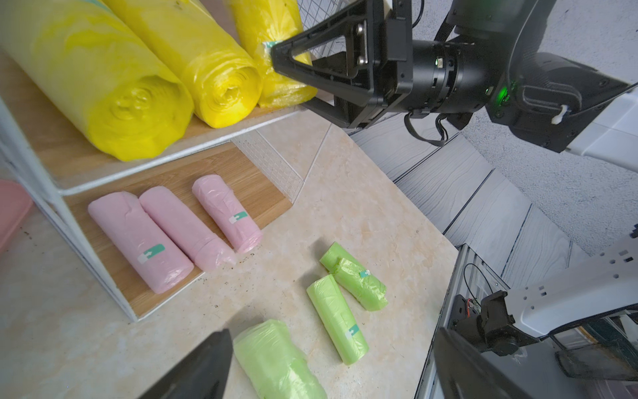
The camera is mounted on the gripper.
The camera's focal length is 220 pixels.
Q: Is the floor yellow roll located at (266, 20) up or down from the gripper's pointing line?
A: up
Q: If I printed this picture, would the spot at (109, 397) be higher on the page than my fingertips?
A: no
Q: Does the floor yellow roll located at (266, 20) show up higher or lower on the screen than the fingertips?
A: higher
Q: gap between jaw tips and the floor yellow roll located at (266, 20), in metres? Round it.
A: 0.19
